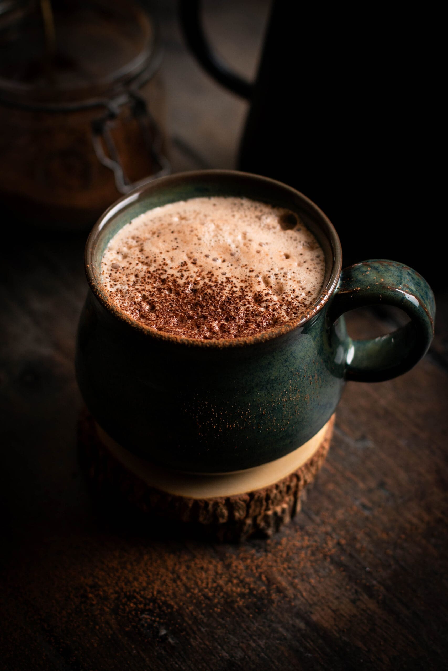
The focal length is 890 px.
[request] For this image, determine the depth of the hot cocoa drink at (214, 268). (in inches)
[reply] Looks like 12.4 inches.
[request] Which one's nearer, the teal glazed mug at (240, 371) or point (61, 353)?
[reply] The teal glazed mug at (240, 371) is closer.
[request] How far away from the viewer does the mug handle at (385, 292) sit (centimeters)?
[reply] 29.9 centimeters, roughly.
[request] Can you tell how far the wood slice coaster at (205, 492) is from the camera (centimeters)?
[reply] Depth: 33.4 centimeters.
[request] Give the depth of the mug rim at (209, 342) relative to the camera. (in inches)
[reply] It's 10.9 inches away.
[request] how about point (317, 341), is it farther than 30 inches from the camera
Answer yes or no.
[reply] No.
